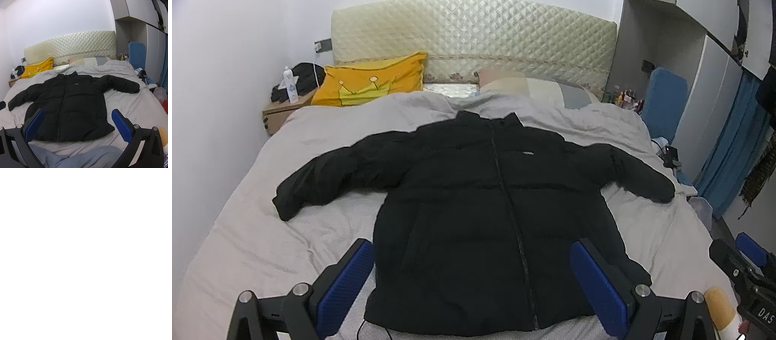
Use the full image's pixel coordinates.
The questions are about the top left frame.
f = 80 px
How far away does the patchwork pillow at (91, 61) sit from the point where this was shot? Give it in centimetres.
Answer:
~105.6 centimetres
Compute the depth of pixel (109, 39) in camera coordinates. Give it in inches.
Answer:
~45.2 inches
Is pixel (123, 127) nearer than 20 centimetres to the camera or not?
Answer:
Yes
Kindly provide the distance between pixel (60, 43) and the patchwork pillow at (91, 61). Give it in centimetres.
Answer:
~60.5 centimetres
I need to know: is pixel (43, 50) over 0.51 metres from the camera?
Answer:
Yes
